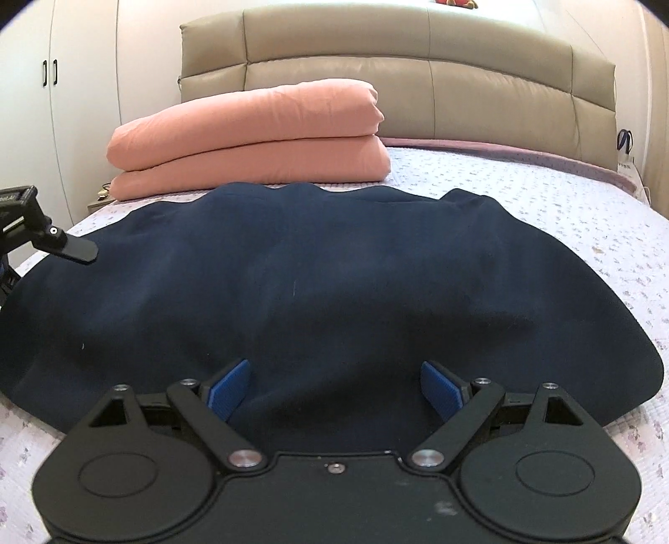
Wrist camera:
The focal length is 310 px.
Input: Could you estimate how far pixel column 508, row 417 is from the camera? No need to be exact.
Output: About 8 cm.
Input: Find the depth of pixel column 447, row 74. No need to be exact.
Output: About 89 cm.
Input: Give a pixel on a folded pink duvet, and its distance along the optical axis in centimeters.
Output: column 251, row 138, 55 cm
